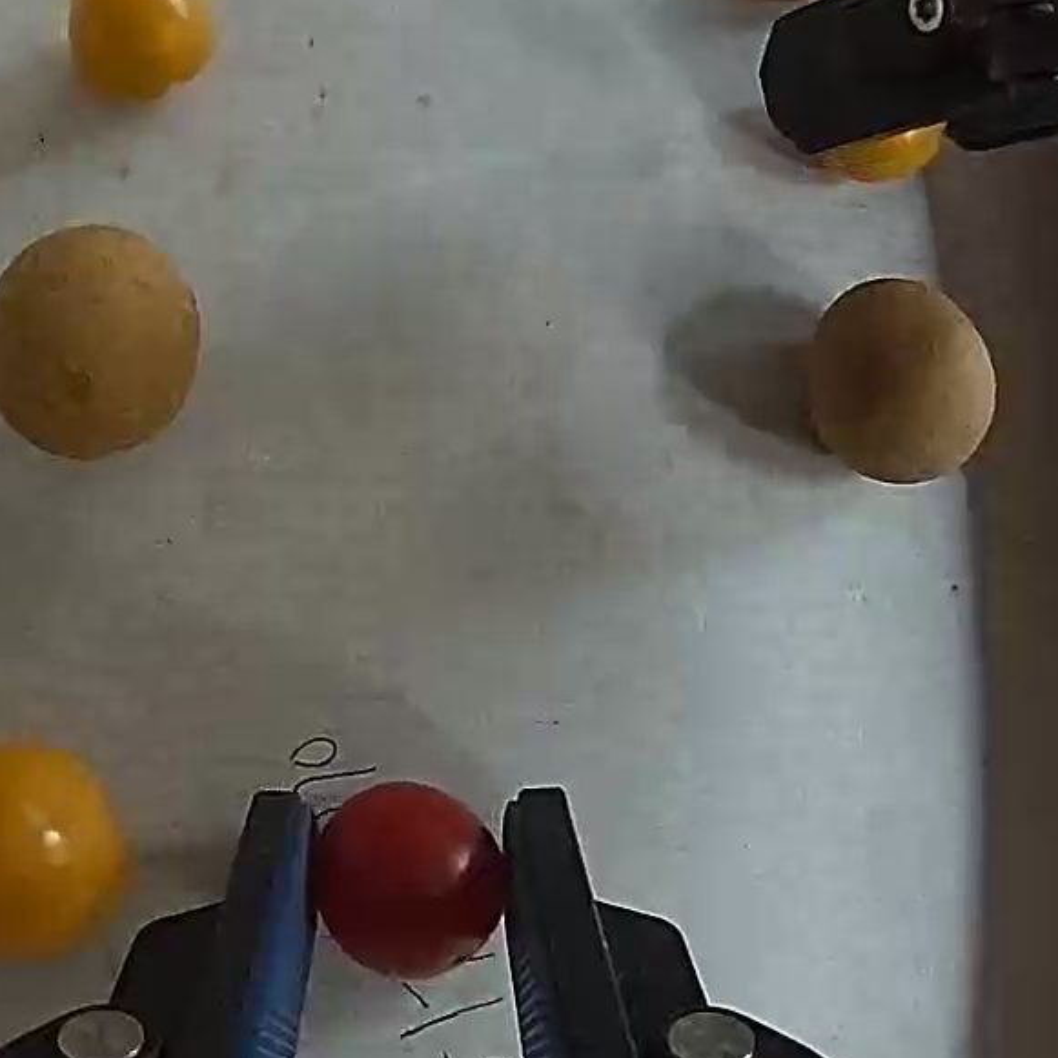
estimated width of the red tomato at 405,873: 2.1 cm.
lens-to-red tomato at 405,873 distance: 11.3 cm.
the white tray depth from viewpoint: 13.8 cm.
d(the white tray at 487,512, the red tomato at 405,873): 4.7 cm.
